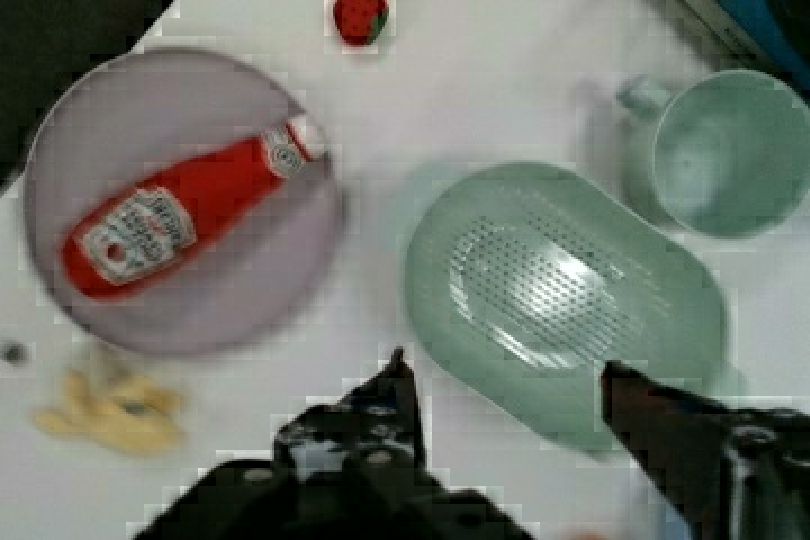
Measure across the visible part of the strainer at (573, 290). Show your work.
Real span ≈ 17.7 cm
Endpoints: (496, 402), (629, 211)
Apparent span = √((629 − 496)² + (402 − 211)²) = 233 px
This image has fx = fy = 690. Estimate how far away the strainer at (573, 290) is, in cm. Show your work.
Depth = focal length × real span / apparent span = 690 × 17.7 / 233 = 52.4 cm
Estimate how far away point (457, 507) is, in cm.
8.8
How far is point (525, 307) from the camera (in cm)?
55.0
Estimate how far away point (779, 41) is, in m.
0.543
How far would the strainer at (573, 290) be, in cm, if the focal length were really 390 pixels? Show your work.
Depth = focal length × real span / apparent span = 390 × 17.7 / 233 = 29.6 cm
